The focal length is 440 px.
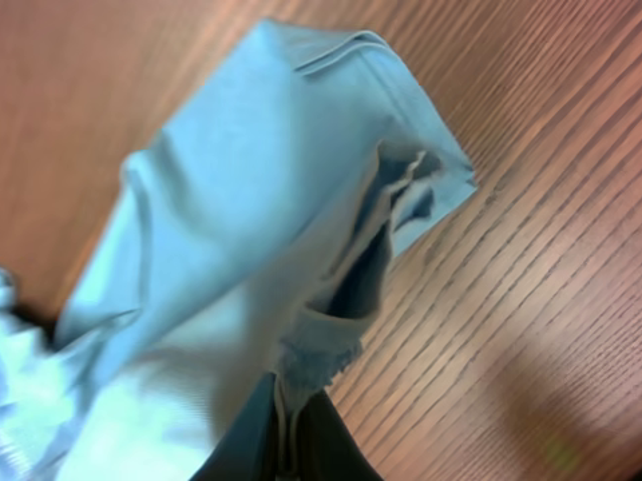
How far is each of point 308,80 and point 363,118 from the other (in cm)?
3.3

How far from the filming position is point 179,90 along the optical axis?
0.22 m

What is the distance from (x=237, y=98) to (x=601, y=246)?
0.21 meters

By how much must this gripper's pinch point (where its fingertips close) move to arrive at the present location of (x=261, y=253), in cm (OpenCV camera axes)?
(-2.6, -2.7, 14.9)

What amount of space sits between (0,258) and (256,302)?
0.538 feet

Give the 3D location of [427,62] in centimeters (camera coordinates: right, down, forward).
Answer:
(5.2, -8.8, 21.7)

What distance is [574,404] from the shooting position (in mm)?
277

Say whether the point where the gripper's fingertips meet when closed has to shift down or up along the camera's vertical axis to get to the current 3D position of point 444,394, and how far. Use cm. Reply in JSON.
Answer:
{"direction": "down", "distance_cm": 6.2}

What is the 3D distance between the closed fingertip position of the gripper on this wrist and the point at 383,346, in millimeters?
181

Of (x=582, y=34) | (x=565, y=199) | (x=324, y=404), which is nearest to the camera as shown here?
(x=324, y=404)

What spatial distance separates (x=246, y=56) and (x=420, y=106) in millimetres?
91

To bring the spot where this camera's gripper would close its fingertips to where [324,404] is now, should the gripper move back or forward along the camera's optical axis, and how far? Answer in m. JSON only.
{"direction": "back", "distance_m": 0.018}

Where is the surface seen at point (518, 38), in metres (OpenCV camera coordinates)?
(0.094, -0.097, 0.213)

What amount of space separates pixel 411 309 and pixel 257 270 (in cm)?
9.3

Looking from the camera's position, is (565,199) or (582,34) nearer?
(582,34)

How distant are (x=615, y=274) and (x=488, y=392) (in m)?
0.10

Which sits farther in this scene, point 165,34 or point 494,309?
point 494,309

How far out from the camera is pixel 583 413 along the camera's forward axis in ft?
0.91

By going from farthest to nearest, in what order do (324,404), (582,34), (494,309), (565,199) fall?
(494,309)
(565,199)
(582,34)
(324,404)

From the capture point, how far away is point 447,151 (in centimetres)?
22.8

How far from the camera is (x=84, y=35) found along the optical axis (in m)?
0.21

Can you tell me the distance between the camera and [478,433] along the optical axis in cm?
28.6

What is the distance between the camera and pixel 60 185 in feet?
0.78

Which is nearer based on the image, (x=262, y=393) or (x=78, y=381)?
(x=262, y=393)

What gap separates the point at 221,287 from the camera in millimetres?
250

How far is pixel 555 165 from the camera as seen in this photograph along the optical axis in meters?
0.23

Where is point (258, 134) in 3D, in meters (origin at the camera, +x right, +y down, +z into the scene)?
(-0.033, -0.055, 0.224)
